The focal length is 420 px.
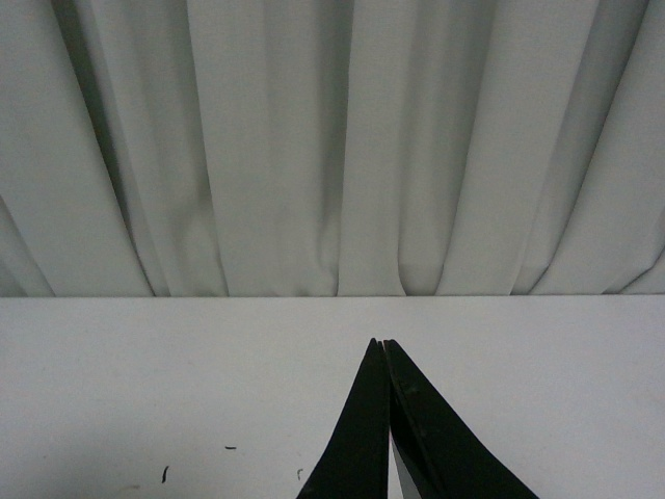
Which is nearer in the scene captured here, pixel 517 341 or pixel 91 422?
pixel 91 422

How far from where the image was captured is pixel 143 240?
50.6 cm

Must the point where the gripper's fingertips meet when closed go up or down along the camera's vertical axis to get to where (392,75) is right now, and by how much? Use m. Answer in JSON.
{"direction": "up", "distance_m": 0.182}

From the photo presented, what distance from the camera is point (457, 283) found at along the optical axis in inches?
20.80

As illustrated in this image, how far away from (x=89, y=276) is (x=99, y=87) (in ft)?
0.80

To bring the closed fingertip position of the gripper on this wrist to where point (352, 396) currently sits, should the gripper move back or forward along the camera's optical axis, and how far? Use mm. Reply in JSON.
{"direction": "back", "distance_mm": 23}

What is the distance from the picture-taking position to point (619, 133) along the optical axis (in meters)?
0.39

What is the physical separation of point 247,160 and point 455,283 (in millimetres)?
297

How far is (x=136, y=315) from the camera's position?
0.52 meters

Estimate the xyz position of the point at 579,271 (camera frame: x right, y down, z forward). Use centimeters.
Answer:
(30.7, 2.2, 51.2)

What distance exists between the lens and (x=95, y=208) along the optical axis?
465mm

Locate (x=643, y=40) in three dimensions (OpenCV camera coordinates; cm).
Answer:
(26.7, -18.4, 35.2)

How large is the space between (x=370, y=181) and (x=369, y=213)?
0.04 meters

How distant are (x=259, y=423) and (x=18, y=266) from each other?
389 millimetres

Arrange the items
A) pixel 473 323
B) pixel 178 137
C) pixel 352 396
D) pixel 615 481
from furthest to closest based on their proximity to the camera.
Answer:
1. pixel 473 323
2. pixel 178 137
3. pixel 615 481
4. pixel 352 396

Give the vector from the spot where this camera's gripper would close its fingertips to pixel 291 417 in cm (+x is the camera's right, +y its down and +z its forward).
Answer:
(-4.7, 13.3, 29.2)

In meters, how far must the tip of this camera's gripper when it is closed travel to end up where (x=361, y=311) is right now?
0.43

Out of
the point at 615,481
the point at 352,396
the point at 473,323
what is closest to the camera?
the point at 352,396

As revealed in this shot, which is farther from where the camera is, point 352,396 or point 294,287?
point 294,287

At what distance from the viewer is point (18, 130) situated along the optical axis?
409 mm

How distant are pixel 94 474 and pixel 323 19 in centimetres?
43.6

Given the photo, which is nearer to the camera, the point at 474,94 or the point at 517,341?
the point at 474,94

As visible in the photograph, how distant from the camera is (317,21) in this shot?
1.177ft

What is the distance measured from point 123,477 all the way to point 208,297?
0.25 metres

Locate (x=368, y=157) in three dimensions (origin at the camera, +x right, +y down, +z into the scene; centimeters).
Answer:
(3.5, -9.7, 41.4)

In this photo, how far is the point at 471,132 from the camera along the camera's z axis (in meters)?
0.41

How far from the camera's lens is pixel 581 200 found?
0.44 metres
